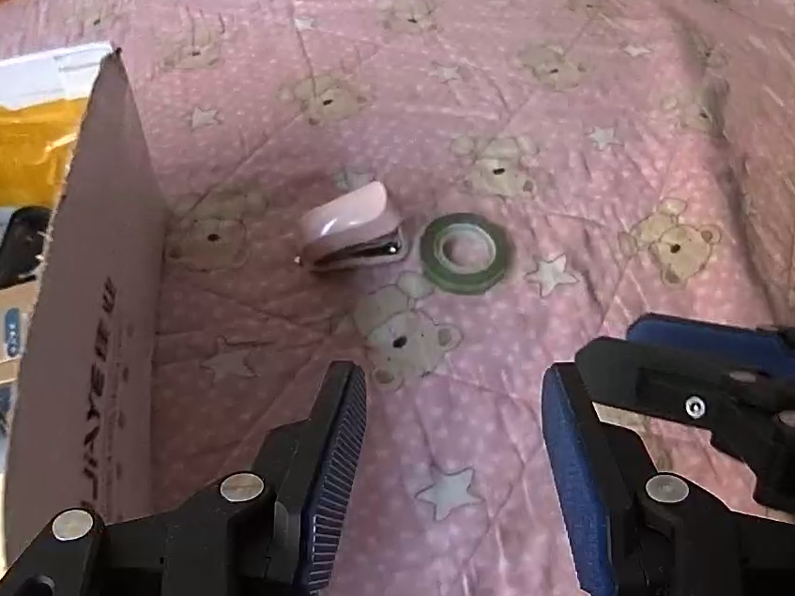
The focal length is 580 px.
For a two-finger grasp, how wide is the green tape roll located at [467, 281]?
5.1 centimetres, roughly.
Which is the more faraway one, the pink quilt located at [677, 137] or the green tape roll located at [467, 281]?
The pink quilt lies farther out.
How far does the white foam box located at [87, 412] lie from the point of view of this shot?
Estimated at 16.9 centimetres.
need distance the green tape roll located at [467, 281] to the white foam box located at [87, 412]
Around 20.0 centimetres, point to point.
